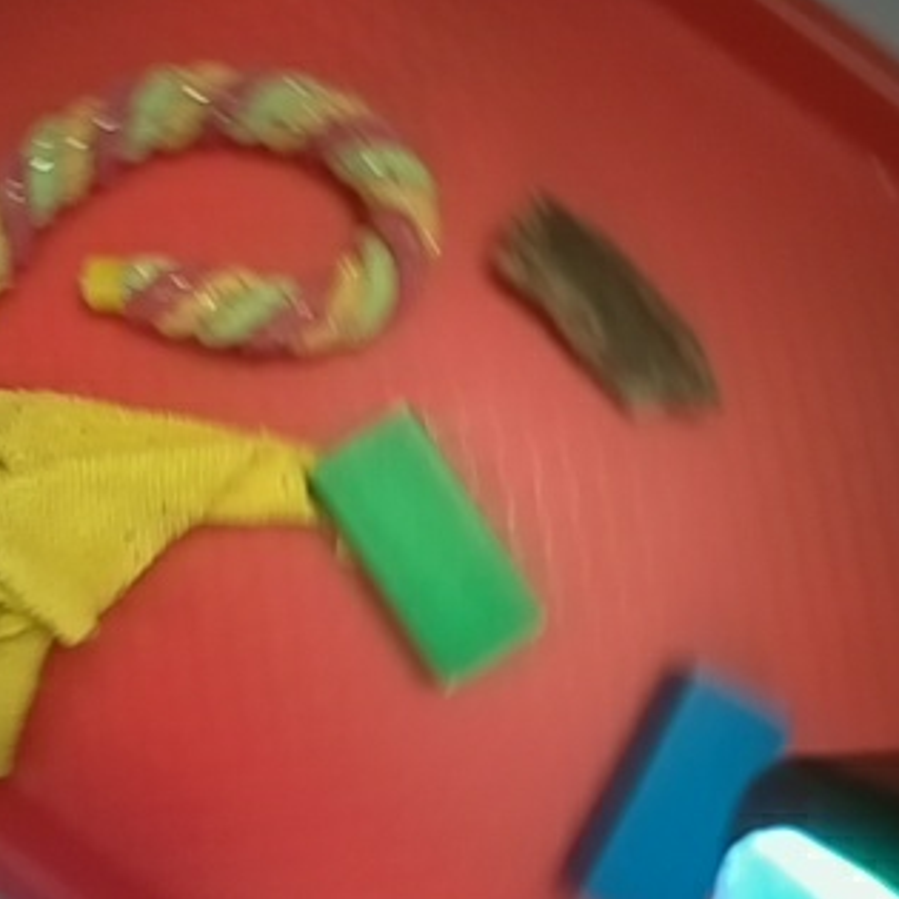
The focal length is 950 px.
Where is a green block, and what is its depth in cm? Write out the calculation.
Pixel: (435, 560)
Endpoints: (354, 437), (498, 656)
Size in the image = √((498 − 354)² + (656 − 437)²) = 262 px
Real size ≈ 5.9 cm
Depth = focal length × real size ÷ size in the image = 950 × 5.9 ÷ 262 = 21.4 cm
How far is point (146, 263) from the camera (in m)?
0.21
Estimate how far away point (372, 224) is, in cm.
22.3
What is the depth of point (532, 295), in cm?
22.7
